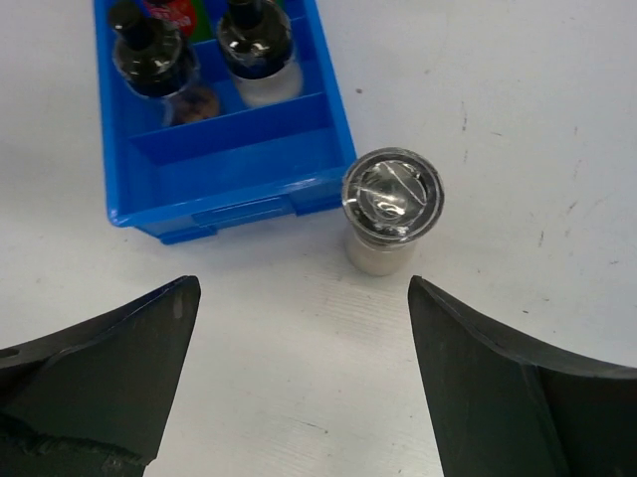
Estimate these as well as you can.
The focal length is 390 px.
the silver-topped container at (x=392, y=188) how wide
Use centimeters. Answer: The silver-topped container at (x=392, y=188): about 5.8 centimeters.
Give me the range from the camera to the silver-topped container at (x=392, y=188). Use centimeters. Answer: About 23.8 centimeters from the camera.
